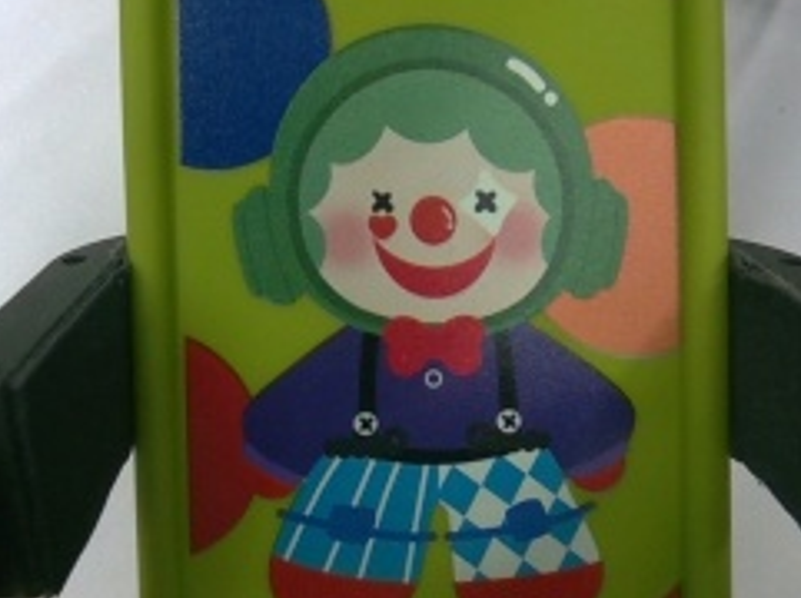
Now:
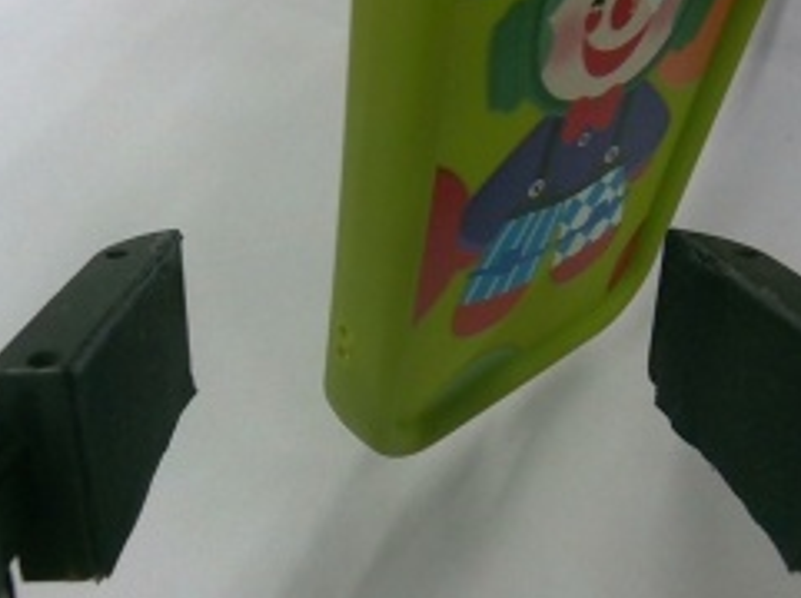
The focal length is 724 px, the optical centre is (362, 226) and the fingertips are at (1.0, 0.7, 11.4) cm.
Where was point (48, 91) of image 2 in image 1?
[26, 44]
